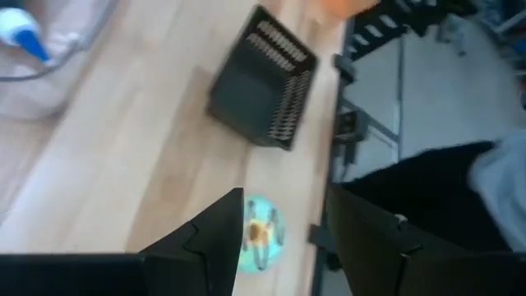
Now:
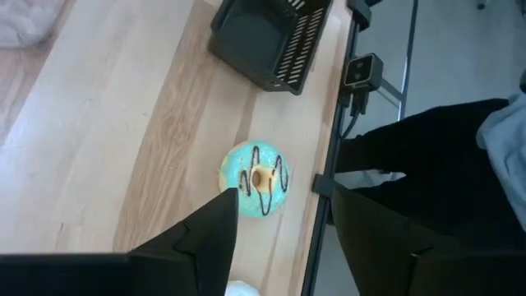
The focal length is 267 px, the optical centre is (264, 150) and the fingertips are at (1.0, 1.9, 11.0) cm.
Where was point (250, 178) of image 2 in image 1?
[247, 232]
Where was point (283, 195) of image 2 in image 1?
[279, 248]
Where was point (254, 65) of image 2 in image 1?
[248, 122]
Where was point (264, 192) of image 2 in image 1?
[260, 246]
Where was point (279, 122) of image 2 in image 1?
[273, 175]
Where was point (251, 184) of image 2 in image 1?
[247, 239]
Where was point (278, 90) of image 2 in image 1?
[271, 145]
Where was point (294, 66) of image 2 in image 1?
[285, 122]
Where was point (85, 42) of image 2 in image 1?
[94, 111]
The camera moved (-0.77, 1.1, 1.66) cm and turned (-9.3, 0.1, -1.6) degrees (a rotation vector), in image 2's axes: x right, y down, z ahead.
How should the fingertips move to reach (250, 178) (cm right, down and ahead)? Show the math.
Match in image 1: (247, 232)
Lens distortion: small
Corrected for the turn = (247, 232) rotated by (9.3, -0.1, 1.6) degrees = (246, 186)
Shift in y = 186 - 178 = 8 px, too small to triangulate
Depth by eye ≈ 28.2 cm
Right of the camera = (x - centre x) * depth / focal length = (250 - 264) * 28.2 / 267 = -1.5 cm
Down from the camera = (y - centre y) * depth / focal length = (178 - 150) * 28.2 / 267 = 3.0 cm
Offset = (right, down, depth) - fingertips = (-1.5, 3.0, 28.2) - (1.0, 1.9, 11.0) = (-2.5, 1.1, 17.2) cm
Between the fingers? no
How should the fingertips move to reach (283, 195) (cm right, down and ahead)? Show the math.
Match in image 1: (279, 248)
Lens distortion: small
Corrected for the turn = (279, 248) rotated by (9.3, -0.1, 1.6) degrees = (276, 202)
Shift in x = 276 - 283 = -7 px, too small to triangulate
Depth by eye ≈ 30.4 cm
Right of the camera = (x - centre x) * depth / focal length = (283 - 264) * 30.4 / 267 = 2.2 cm
Down from the camera = (y - centre y) * depth / focal length = (195 - 150) * 30.4 / 267 = 5.1 cm
Offset = (right, down, depth) - fingertips = (2.2, 5.1, 30.4) - (1.0, 1.9, 11.0) = (1.2, 3.2, 19.4) cm
Between the fingers? no
